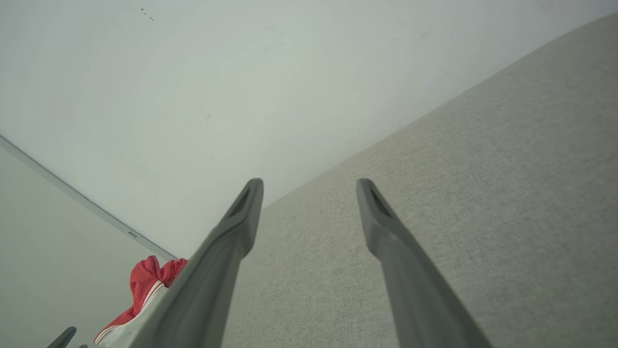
[request] I want to know how far pixel <514, 135> is from pixel <290, 169>. (in centimetres) No need to be exact.
[reply] 56 centimeters
[request] Which of the two, pixel <520, 42> or pixel <290, 169>, is further from the camera?
[reply] pixel <290, 169>
[request] Please compare pixel <478, 150> and pixel <260, 257> and say which is nearer to the camera.
[reply] pixel <478, 150>
[request] camera to pixel <515, 91> distance pls
(in centimetres) No need to be exact.
[reply] 29 centimeters
[request] What is the depth value of pixel <514, 135> (centimetres)? No need to be exact.
[reply] 24 centimeters
